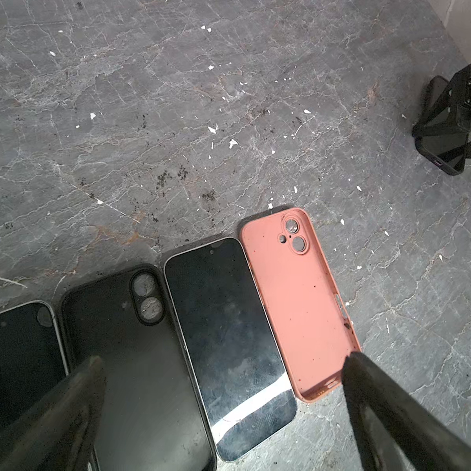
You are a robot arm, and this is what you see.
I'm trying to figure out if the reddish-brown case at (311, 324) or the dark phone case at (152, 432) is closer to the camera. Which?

The dark phone case

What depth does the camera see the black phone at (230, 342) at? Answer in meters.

0.218 m

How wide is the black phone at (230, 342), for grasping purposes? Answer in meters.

0.073 m

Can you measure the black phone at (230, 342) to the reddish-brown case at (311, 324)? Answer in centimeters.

7.9 cm

